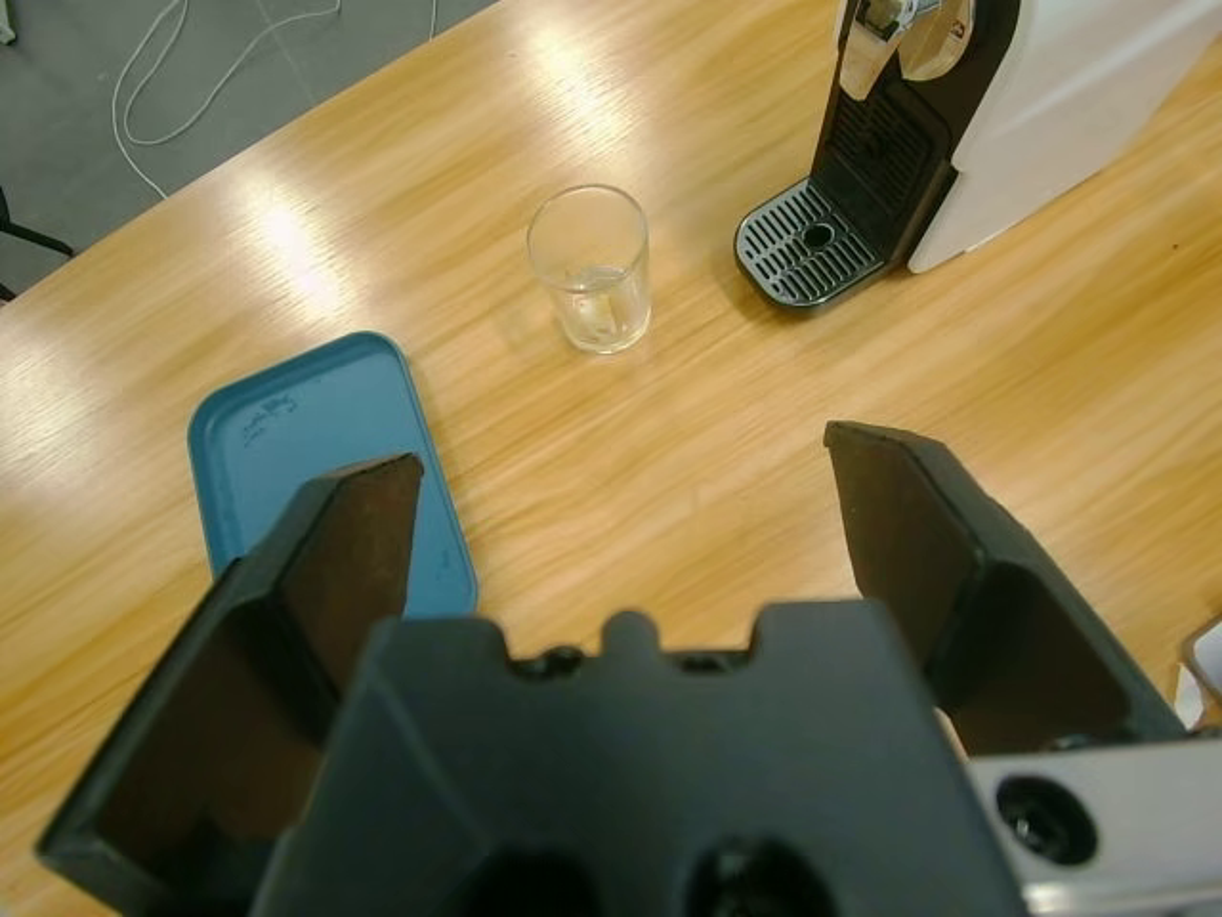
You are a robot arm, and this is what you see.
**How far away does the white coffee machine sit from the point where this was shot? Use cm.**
25.3 cm.

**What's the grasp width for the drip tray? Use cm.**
7.7 cm.

